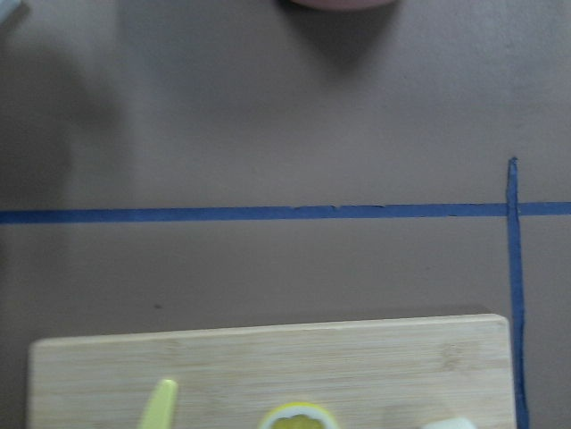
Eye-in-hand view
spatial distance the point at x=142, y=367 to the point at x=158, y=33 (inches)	10
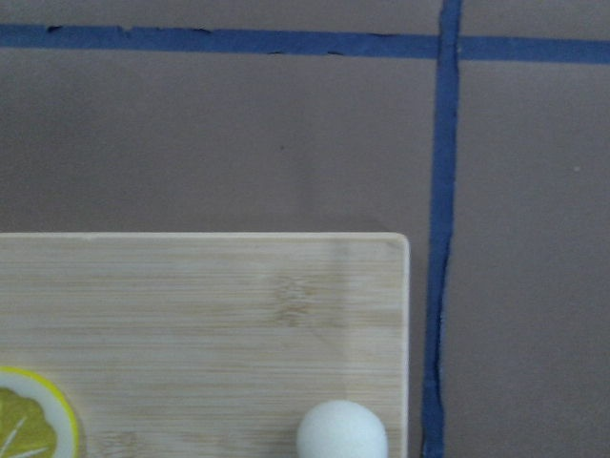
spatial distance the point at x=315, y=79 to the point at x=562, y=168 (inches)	4
